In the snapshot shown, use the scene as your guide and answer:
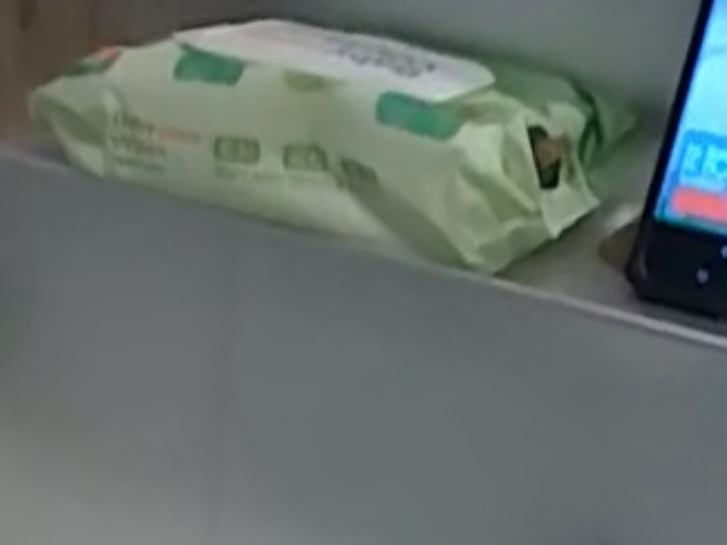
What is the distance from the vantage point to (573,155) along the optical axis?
0.514 metres

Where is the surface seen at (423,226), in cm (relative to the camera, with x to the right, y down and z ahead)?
(1.9, -1.4, 47.8)

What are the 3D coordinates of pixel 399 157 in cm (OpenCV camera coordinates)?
(1.1, -3.6, 47.2)

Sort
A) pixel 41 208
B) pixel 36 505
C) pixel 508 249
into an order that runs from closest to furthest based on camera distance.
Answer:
pixel 508 249, pixel 41 208, pixel 36 505

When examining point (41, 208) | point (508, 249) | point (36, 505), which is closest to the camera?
point (508, 249)

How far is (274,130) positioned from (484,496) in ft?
0.764

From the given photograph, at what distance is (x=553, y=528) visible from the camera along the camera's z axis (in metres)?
0.656

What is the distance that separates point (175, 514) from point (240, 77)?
0.967 ft

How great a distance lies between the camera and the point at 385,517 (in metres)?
0.673

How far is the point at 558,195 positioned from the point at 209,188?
11.5 cm

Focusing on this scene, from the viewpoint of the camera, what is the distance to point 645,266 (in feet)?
1.605

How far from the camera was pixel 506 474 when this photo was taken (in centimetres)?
64.9

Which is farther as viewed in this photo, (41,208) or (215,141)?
(41,208)

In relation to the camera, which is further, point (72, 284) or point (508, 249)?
point (72, 284)

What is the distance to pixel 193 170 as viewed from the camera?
51.3cm

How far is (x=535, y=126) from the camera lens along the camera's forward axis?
489mm

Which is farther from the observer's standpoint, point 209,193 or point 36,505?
point 36,505

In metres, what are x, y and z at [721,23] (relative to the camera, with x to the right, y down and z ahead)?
(0.113, -0.079, 0.484)

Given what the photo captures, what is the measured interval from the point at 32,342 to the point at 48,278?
0.061m

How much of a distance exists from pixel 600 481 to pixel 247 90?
0.249 meters

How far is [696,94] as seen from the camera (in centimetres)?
48.6

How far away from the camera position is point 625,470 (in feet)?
2.103

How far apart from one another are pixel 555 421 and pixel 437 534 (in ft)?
0.270
